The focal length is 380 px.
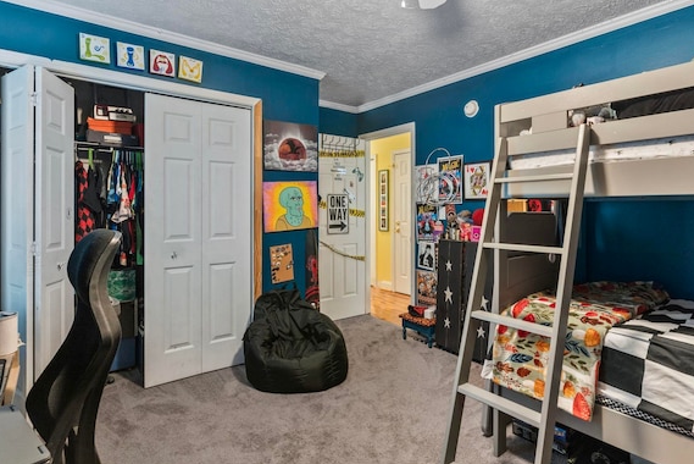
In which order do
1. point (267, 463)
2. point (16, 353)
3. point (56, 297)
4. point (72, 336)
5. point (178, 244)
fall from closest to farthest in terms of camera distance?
point (72, 336), point (16, 353), point (267, 463), point (56, 297), point (178, 244)

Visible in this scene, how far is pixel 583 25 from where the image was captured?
2.64 meters

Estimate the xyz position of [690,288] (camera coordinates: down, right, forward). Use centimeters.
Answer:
(35, 216, 240)

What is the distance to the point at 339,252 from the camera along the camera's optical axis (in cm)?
440

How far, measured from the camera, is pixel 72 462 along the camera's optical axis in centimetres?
105

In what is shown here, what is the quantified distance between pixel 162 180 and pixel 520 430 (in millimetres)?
2758

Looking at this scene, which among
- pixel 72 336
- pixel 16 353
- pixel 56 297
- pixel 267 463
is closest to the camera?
pixel 72 336

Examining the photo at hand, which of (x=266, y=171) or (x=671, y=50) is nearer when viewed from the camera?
(x=671, y=50)

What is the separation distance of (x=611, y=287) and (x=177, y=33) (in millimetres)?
3436

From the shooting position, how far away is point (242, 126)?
307 cm

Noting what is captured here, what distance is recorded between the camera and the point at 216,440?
6.90 ft

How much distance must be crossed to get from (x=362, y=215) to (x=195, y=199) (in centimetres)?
215

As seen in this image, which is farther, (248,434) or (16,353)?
(248,434)

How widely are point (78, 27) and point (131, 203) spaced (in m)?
1.21

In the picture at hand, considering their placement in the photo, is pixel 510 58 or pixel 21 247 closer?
pixel 21 247

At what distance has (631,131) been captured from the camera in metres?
1.49

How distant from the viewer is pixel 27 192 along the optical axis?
6.73 ft

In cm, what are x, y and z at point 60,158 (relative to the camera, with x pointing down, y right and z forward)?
(-45, -175, 232)

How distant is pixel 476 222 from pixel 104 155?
3.09 m

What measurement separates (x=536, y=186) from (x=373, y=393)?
169 centimetres

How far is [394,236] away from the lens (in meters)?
5.78

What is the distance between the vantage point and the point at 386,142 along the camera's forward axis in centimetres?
584

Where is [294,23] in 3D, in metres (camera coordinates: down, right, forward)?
(-1.44, -0.36, 2.60)
